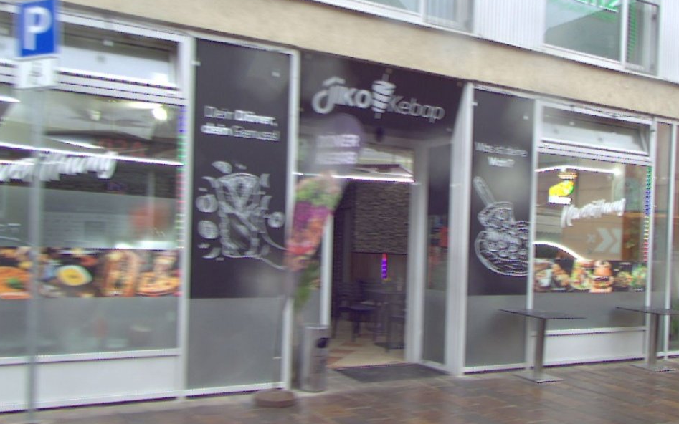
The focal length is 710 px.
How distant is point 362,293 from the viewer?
1161 cm

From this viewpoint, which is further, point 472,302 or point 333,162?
point 472,302

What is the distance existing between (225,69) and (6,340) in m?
2.86

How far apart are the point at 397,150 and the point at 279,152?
632 centimetres

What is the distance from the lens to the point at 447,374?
7730 mm

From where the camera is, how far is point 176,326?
6.17 meters

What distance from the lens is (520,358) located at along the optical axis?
8.35 metres

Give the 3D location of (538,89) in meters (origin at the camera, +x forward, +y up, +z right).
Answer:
(8.51, 1.40, 2.39)

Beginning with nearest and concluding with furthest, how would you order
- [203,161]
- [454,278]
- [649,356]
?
1. [203,161]
2. [454,278]
3. [649,356]

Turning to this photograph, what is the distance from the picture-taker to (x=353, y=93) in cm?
729

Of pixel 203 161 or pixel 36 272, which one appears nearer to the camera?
pixel 36 272

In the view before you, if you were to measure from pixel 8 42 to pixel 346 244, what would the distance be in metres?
8.28

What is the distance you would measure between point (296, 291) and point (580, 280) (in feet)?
12.7

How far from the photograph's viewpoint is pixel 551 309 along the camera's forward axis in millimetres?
8583

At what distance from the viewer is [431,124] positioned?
8239 millimetres

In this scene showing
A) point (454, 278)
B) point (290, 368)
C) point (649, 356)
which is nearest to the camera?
point (290, 368)

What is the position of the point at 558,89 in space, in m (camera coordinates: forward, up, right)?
(8.55, 1.41, 2.63)

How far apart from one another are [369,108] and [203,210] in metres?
2.12

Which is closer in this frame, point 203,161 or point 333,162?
point 333,162

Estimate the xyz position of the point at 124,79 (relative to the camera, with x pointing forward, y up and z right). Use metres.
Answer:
(6.02, 1.07, -1.81)

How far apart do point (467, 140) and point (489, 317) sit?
1.98m

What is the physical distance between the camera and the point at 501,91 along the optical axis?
841cm

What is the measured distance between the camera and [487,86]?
8.15 m
